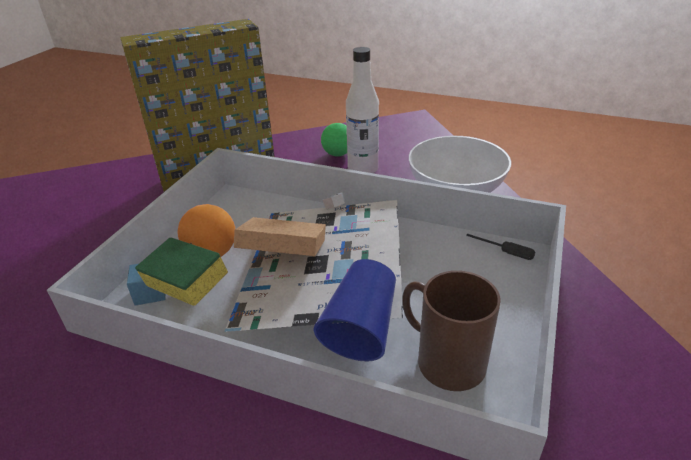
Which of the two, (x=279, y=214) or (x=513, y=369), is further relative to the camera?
(x=279, y=214)

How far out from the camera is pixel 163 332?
617 mm

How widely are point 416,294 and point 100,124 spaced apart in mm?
2793

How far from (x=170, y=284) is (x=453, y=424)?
1.217 feet

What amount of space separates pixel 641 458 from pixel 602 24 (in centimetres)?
266.3

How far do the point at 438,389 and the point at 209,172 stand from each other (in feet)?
1.837

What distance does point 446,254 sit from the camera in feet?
2.647

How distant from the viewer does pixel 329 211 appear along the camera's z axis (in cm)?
84.7

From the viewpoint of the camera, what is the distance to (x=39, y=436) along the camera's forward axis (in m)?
0.579

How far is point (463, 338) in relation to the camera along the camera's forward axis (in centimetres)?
55.3

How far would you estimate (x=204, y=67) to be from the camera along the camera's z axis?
34.41 inches

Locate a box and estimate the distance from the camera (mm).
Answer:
(200,93), 896 mm

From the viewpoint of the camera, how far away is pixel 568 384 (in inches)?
24.13

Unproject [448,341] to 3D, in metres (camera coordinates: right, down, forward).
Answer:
(0.110, 0.120, 0.561)

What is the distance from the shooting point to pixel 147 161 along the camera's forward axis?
1082mm

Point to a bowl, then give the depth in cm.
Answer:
(460, 163), 100.1 cm

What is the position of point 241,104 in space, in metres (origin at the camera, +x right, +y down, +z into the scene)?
(-0.186, -0.224, 0.936)

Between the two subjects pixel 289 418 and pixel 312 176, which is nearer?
pixel 289 418

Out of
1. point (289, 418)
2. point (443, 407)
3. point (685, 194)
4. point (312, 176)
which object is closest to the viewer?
point (443, 407)
